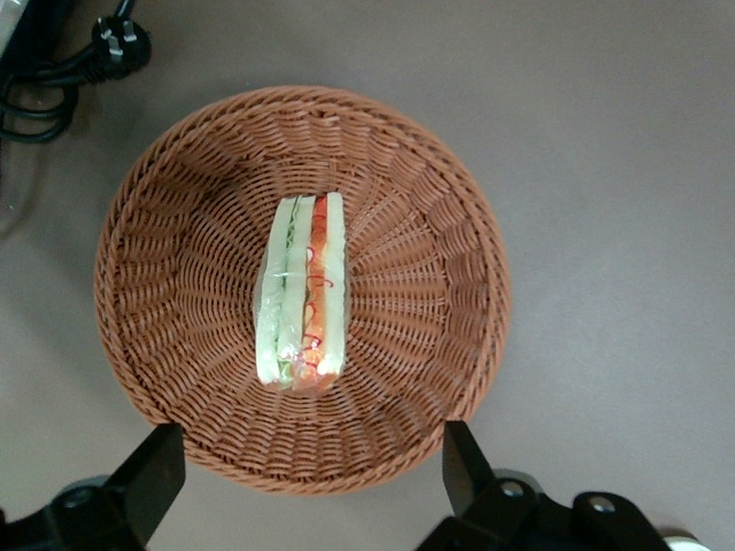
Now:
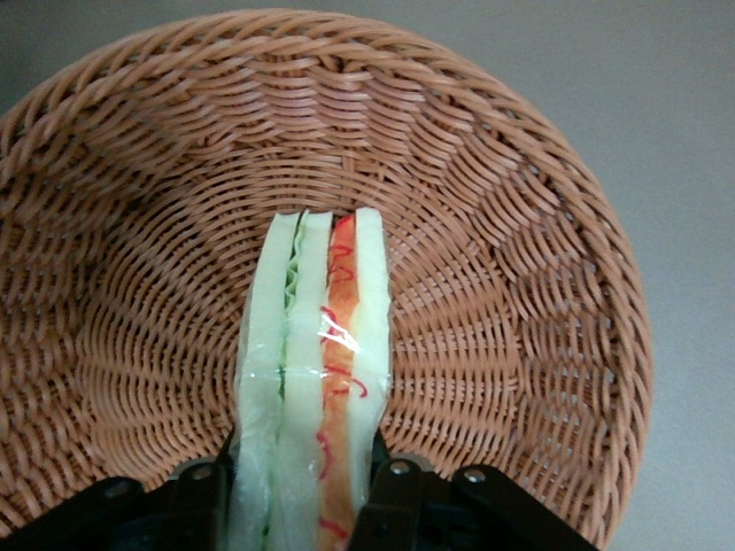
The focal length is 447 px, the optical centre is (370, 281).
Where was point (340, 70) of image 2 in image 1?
[321, 116]
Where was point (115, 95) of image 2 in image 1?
[200, 137]
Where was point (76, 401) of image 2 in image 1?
[176, 316]
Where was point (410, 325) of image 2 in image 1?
[374, 264]
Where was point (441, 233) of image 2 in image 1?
[392, 207]
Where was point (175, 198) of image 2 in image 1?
[230, 191]
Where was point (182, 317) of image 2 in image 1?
[237, 262]
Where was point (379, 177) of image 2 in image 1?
[352, 173]
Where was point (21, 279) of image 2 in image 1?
[148, 241]
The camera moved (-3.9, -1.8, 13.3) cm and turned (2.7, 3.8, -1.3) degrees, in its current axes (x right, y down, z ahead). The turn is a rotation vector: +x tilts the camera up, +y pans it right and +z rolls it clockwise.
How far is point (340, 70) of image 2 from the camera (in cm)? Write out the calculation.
Match in image 1: (321, 116)
Lens distortion: small
Without the rotation = (321, 116) rotated by (-2.7, -3.8, 1.3) degrees = (295, 137)
Shift in y = 137 − 70 = 67 px
Pixels from centre = 137 − 281 = -144 px
Depth = (focal length × move down − pixels from centre × move ahead) / shift = (447 × (-1.8) − (-144) × 13.3) / 67 = (-804.6 − (-1915.2)) / 67 = 1110.6 / 67 = 16.6 cm
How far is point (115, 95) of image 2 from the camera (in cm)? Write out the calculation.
Match in image 1: (200, 137)
Lens distortion: small
Without the rotation = (200, 137) rotated by (-2.7, -3.8, 1.3) degrees = (171, 152)
Shift in y = 152 − 95 = 57 px
Pixels from centre = 152 − 281 = -129 px
Depth = (focal length × move down − pixels from centre × move ahead) / shift = (447 × (-1.8) − (-129) × 13.3) / 57 = (-804.6 − (-1715.7)) / 57 = 911.1 / 57 = 16.0 cm
